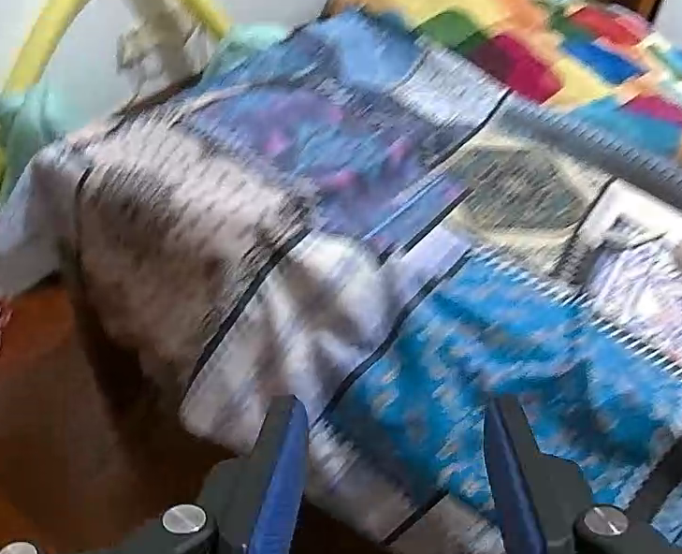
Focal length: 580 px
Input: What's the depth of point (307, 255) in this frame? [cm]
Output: 45.6
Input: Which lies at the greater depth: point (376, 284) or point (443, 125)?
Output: point (443, 125)
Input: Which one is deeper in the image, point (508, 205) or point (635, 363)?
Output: point (508, 205)
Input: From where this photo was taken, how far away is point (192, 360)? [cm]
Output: 47.2
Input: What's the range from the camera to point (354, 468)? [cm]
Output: 47.2
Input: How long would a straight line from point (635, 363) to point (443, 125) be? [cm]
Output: 37.9
